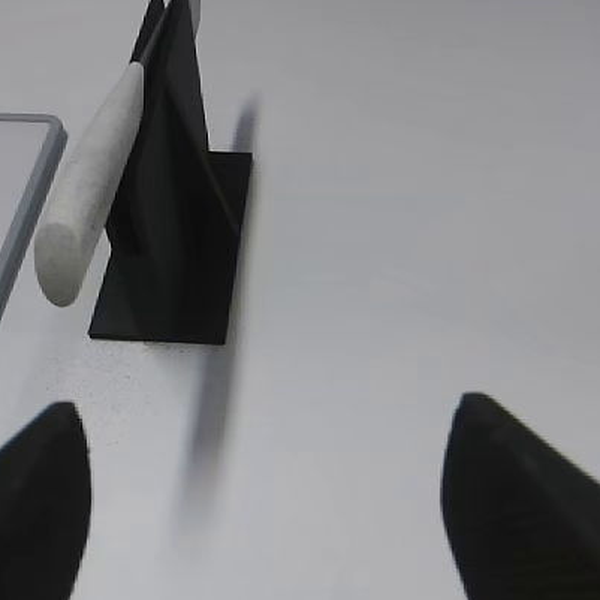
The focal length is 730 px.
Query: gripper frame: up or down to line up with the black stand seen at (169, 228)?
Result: Down
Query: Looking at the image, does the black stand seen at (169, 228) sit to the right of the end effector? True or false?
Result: False
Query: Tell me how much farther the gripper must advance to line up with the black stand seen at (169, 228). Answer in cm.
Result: About 27.5cm
